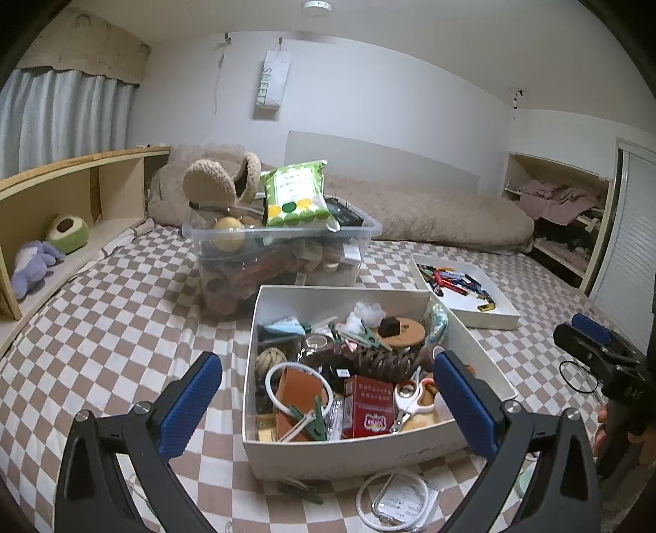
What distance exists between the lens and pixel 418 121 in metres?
1.070

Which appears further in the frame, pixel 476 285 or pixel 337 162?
pixel 337 162

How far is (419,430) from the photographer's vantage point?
0.184m

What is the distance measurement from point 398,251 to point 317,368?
0.699 m

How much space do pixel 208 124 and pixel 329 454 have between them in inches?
51.51

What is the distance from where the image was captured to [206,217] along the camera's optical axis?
39.0 centimetres

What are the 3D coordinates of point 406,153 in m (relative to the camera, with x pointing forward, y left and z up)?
(1.156, -0.425, 0.667)

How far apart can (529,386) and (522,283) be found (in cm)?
62.8

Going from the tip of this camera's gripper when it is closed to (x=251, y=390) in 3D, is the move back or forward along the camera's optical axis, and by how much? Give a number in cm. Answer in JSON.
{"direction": "forward", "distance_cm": 11.3}

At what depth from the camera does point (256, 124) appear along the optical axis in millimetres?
991

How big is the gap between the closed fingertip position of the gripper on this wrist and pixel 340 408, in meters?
0.157

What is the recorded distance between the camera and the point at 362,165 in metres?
1.163

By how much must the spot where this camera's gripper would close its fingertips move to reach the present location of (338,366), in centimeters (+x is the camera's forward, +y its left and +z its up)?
(17.4, -1.6, -7.3)

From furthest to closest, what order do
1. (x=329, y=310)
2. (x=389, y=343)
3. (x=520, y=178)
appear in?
(x=520, y=178)
(x=329, y=310)
(x=389, y=343)

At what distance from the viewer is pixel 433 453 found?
0.229 metres

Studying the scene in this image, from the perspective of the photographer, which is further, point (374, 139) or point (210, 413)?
point (374, 139)

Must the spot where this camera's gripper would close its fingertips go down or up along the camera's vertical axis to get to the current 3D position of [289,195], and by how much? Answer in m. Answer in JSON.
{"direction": "up", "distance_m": 0.183}

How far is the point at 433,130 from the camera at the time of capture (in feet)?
3.616

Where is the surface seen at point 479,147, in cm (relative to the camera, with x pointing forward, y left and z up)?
(116.5, -93.8, 81.4)

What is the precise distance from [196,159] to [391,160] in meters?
0.938

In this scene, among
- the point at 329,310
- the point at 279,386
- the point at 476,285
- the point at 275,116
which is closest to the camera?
the point at 279,386

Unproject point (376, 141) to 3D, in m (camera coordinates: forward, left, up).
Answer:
(1.110, -0.254, 0.700)

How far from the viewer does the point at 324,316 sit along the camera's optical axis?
0.418m

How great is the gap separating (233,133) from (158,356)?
41.96 inches

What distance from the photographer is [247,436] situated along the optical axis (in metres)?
0.173

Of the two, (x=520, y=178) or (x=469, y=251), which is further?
(x=520, y=178)

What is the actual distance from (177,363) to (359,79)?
1.330 metres
